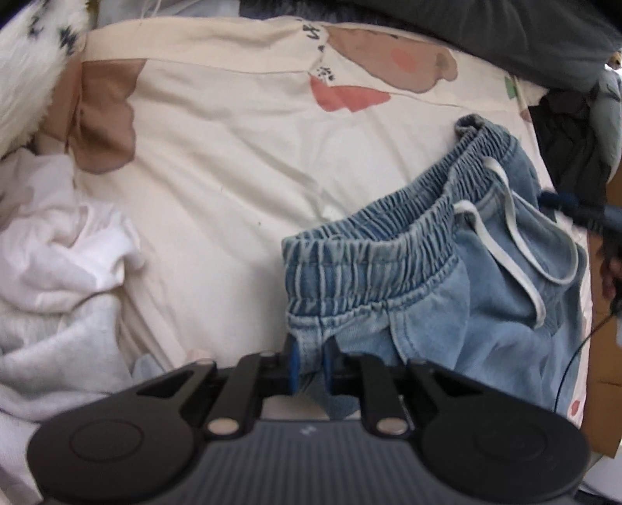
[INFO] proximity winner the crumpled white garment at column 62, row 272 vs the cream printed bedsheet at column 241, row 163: the crumpled white garment
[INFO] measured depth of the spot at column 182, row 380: 3.2 inches
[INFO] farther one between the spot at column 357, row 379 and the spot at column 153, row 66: the spot at column 153, row 66
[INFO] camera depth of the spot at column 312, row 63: 7.8 inches
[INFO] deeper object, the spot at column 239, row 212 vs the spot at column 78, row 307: the spot at column 239, row 212
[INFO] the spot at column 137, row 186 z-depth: 6.1 inches
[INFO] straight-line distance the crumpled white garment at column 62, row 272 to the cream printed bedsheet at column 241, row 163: 5.2 inches
